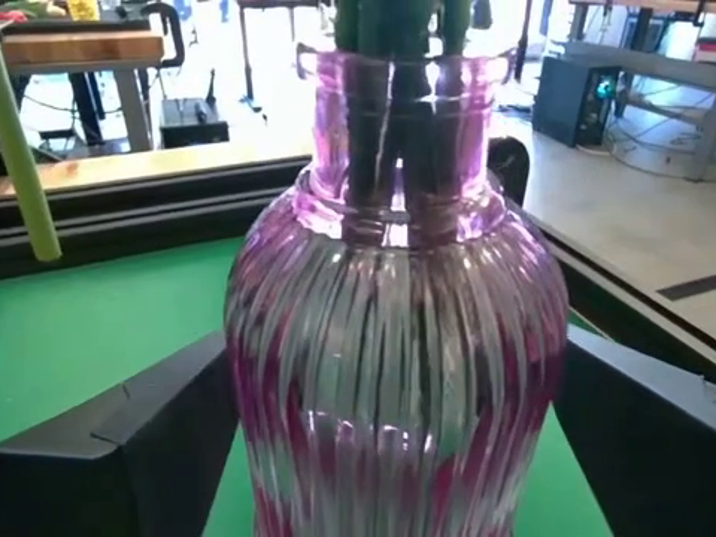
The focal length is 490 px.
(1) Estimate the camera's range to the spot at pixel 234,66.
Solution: 356.4 cm
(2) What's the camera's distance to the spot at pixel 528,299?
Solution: 8.0 cm
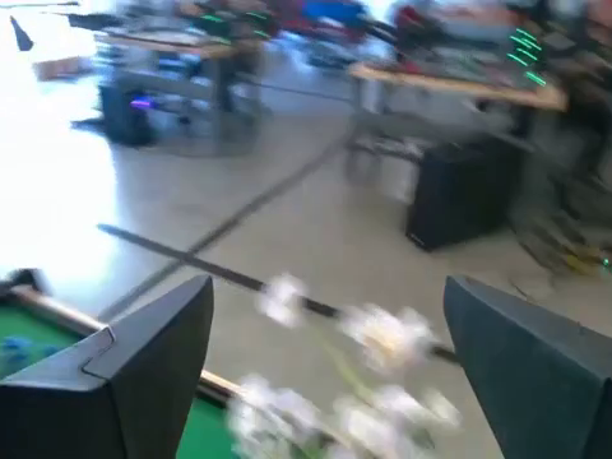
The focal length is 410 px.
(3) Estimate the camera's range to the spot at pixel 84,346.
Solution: 6.6 cm
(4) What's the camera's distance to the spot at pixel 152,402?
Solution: 7.0 cm
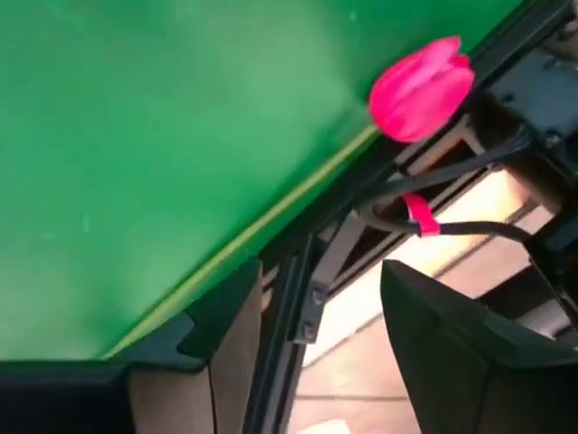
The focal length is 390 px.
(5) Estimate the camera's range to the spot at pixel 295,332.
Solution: 21.3 cm
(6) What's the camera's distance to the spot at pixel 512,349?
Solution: 6.1 cm
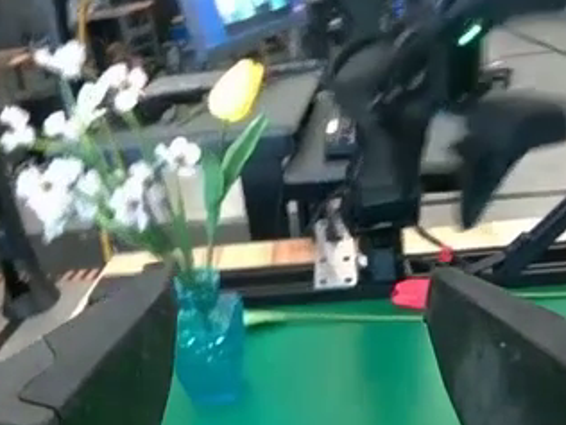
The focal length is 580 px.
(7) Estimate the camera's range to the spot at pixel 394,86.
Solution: 36.9 cm
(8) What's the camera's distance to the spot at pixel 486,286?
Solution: 9.7 cm
